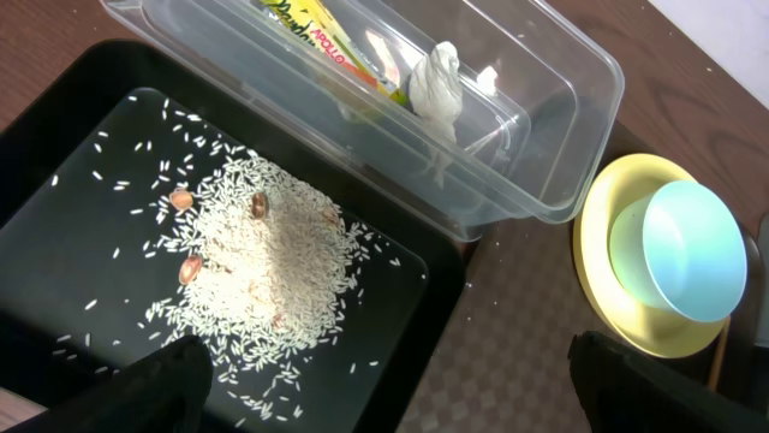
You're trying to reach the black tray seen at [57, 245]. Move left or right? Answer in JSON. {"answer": "left"}
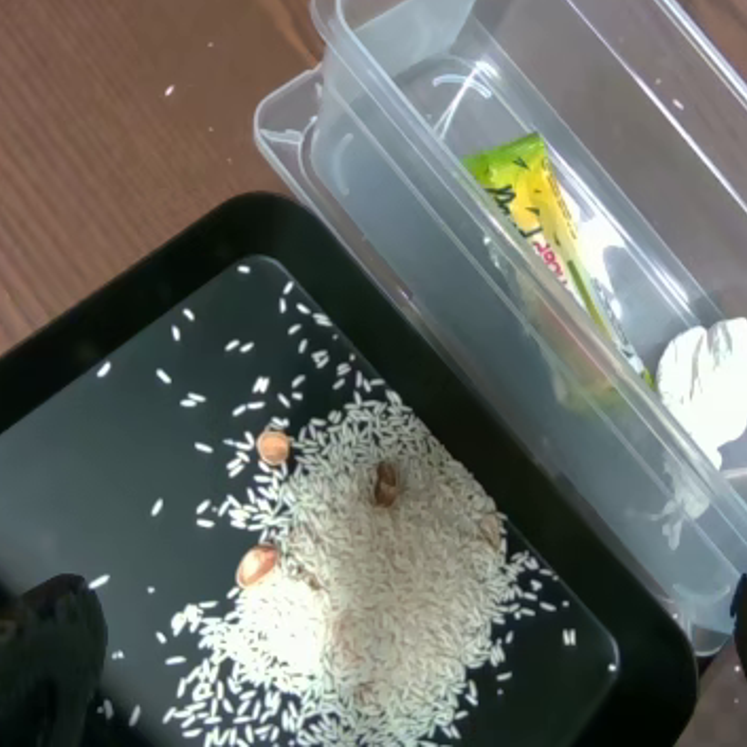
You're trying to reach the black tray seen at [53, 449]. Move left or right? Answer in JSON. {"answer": "left"}
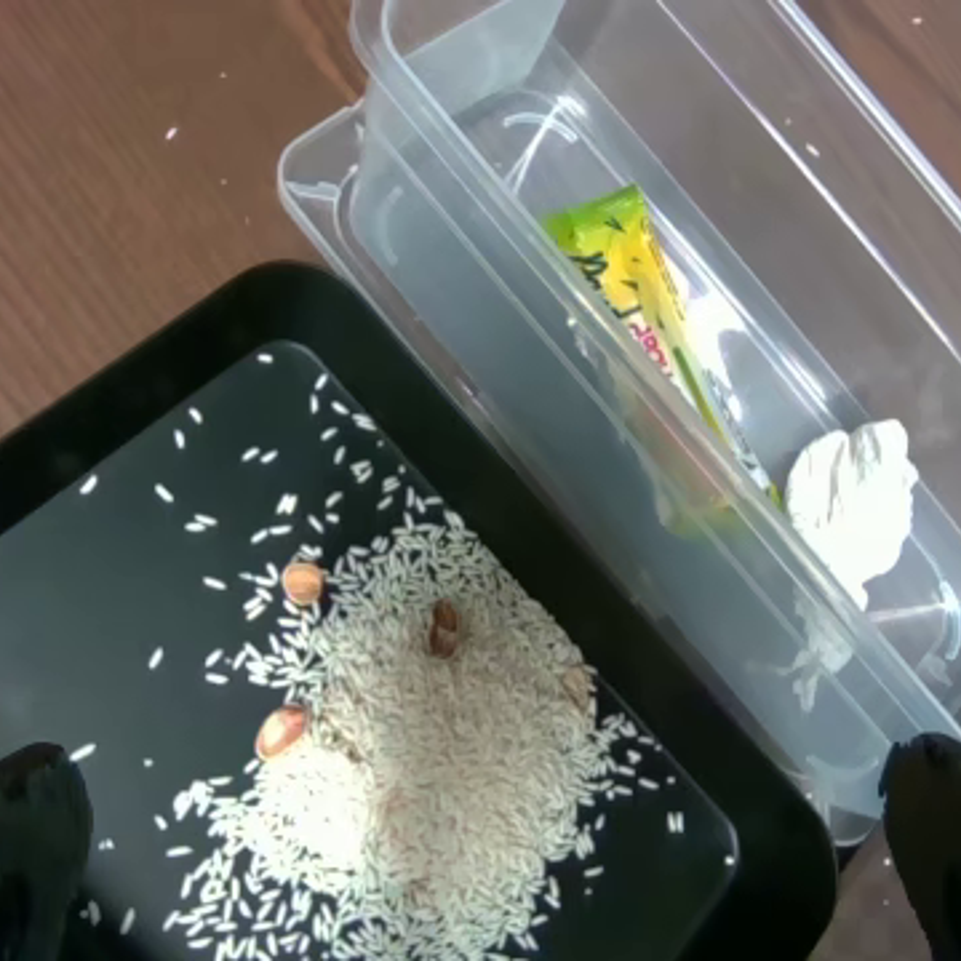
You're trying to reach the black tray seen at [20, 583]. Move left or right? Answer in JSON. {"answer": "left"}
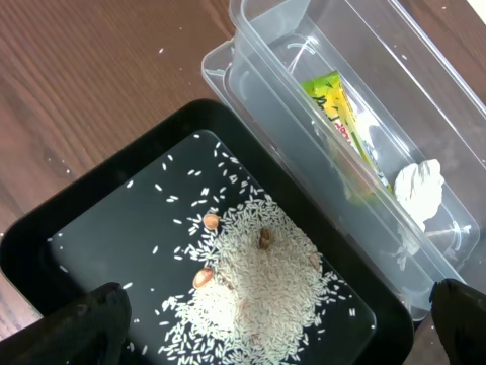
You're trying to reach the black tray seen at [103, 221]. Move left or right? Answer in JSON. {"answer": "left"}
